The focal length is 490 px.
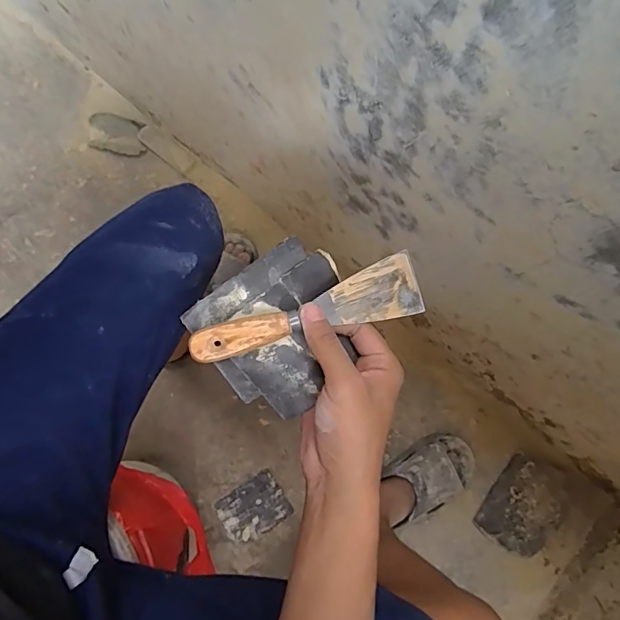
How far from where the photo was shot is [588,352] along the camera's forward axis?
545mm

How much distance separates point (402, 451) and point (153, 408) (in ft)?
1.536

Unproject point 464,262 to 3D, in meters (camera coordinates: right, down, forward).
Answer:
(0.184, -0.056, 0.579)

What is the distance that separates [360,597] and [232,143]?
2.337ft

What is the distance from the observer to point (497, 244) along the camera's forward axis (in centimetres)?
50.5

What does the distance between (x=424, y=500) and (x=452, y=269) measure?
0.406 metres

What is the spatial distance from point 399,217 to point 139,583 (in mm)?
481

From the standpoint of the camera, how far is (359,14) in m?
0.388

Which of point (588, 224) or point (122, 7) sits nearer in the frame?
point (588, 224)

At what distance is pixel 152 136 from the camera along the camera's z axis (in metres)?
1.024

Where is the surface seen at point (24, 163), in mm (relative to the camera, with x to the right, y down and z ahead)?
(-599, -308, 1031)

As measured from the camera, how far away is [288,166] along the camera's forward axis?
715 millimetres

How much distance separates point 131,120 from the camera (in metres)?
1.032

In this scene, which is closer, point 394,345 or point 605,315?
point 605,315

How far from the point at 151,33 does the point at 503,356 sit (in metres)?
0.696

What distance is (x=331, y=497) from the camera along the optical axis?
333mm

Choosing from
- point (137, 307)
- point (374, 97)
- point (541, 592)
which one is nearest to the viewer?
point (137, 307)

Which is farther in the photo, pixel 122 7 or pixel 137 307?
pixel 122 7

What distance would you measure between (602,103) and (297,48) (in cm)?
30.1

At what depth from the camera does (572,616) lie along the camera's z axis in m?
0.740

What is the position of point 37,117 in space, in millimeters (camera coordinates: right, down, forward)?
(-587, -415, 1059)

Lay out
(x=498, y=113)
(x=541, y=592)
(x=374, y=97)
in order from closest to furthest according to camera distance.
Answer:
(x=498, y=113)
(x=374, y=97)
(x=541, y=592)

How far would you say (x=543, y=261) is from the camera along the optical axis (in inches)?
18.50
